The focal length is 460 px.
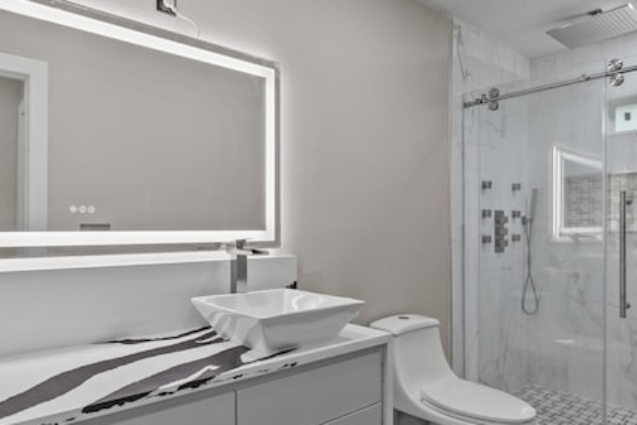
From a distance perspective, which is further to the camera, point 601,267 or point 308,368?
point 601,267

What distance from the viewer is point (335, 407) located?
1369mm

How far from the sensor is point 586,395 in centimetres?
262

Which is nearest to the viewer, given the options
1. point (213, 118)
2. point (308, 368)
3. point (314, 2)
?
point (308, 368)

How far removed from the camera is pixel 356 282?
2172 mm

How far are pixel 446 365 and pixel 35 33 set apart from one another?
2191mm

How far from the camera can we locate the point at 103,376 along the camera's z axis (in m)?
1.04

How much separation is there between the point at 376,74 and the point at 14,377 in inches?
77.3

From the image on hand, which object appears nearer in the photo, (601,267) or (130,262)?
(130,262)

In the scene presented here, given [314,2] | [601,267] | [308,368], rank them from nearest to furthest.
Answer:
[308,368] < [314,2] < [601,267]

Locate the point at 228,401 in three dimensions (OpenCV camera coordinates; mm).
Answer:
(-226, 471, 1108)

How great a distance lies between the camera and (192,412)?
104 cm

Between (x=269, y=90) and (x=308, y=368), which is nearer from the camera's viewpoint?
(x=308, y=368)

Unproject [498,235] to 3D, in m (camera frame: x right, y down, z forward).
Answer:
(1.10, 0.15, 2.90)

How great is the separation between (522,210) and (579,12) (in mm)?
1153

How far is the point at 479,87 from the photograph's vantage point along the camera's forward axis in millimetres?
3006

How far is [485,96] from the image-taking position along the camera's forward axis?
2.87 m

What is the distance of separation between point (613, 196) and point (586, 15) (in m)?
1.05

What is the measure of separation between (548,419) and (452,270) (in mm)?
964

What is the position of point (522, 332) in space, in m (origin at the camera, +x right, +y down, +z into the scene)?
(1.26, 0.75, 2.90)

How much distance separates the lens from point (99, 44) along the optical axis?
1.45 meters

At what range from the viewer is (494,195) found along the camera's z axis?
2.92 meters

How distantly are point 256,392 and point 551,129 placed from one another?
2403 millimetres
